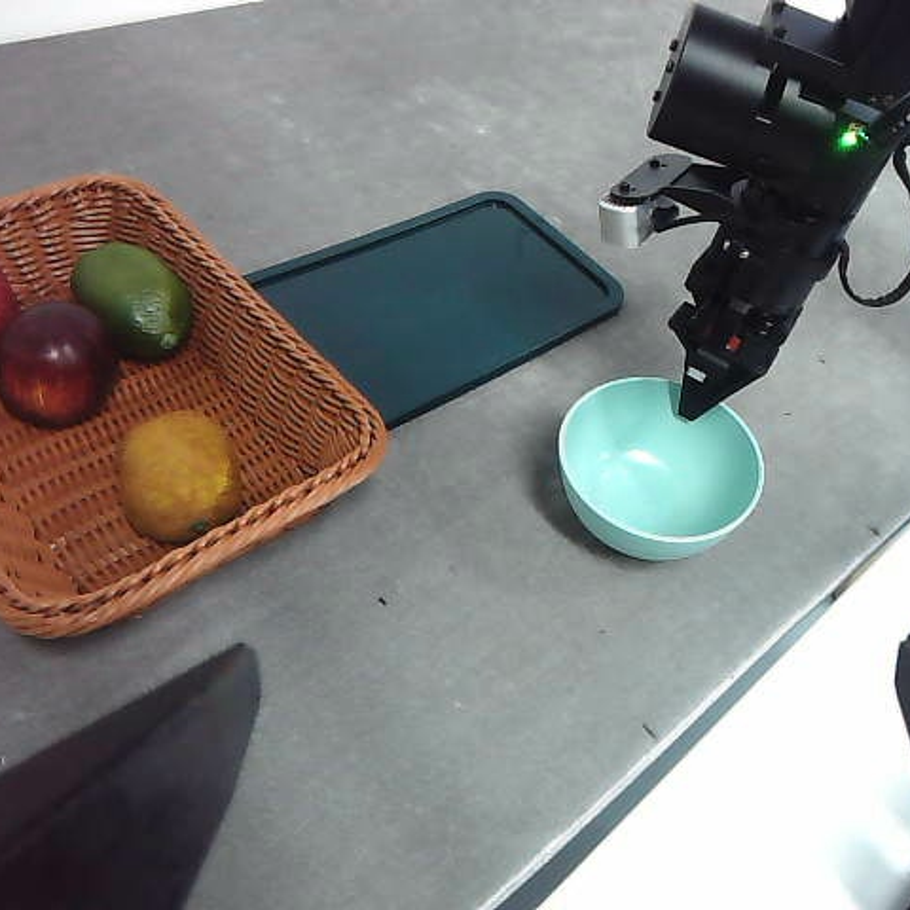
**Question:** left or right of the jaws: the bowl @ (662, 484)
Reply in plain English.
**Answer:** In the photo, the bowl @ (662, 484) is found to the right of the gripper.

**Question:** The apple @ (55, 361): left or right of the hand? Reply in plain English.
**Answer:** The side of the gripper that the apple @ (55, 361) is on is the left.

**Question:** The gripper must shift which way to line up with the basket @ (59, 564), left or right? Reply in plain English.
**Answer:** The lateral correction needed for the basket @ (59, 564) is to the left.

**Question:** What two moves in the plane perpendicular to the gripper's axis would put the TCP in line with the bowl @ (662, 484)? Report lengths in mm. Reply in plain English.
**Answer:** The in-plane displacement from the gripper axis to the bowl @ (662, 484) amounts to 50 mm to the right and 136 mm down.

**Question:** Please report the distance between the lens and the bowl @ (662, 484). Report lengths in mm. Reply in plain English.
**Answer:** The distance from the camera to the bowl @ (662, 484) is 541 mm.

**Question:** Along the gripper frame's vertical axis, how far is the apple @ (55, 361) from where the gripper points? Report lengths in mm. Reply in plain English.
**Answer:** For the arm to point straight at the apple @ (55, 361), its up/down shift in the gripper's frame is 41 mm down.

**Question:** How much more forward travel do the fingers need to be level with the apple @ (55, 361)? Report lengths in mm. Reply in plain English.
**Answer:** The gripper's remaining advance to be level with the apple @ (55, 361) is 334 mm.

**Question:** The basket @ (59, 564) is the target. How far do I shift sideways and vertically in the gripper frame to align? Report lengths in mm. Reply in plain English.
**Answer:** The sideways and vertical offset from the gripper's axis to the basket @ (59, 564) is 261 mm to the left and 131 mm down.

